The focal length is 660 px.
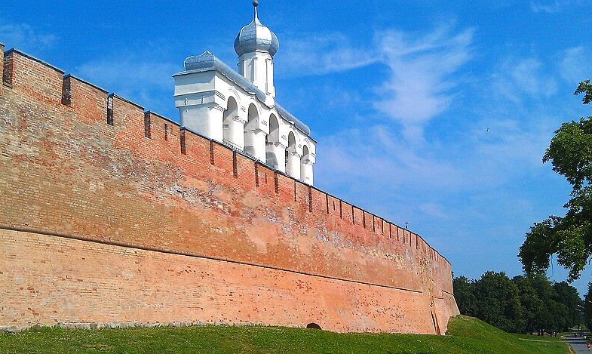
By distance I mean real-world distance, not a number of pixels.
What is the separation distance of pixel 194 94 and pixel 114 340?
21.2 m

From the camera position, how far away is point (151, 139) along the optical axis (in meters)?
15.2

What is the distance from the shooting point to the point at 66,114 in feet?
42.6

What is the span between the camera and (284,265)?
20.2m

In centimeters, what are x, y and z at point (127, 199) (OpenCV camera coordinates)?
(-360, 48, 1417)

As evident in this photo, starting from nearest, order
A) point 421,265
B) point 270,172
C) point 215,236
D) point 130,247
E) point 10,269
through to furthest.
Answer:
point 10,269
point 130,247
point 215,236
point 270,172
point 421,265

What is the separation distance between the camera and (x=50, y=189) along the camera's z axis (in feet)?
40.3

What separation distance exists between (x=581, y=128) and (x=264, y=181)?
9.03 metres

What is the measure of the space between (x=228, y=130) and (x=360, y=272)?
1107 centimetres

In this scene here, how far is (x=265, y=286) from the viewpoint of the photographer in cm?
1870

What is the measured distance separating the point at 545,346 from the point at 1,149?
4623 cm

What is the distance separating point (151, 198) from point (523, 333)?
7168 centimetres

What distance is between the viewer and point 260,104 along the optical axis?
35.3 meters

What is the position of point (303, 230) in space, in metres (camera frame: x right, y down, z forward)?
(0.25, 1.79, 22.06)

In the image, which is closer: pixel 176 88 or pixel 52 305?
pixel 52 305

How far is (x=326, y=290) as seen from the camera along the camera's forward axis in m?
22.7

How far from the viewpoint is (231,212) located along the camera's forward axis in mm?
17813

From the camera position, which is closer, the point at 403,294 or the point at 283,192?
the point at 283,192

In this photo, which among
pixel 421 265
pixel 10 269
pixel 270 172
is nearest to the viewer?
pixel 10 269

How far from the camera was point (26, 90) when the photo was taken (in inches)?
480

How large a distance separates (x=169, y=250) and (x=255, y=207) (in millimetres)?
4373

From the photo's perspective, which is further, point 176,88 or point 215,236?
point 176,88

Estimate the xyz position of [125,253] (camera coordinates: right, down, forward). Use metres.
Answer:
(-3.54, 1.58, 13.83)
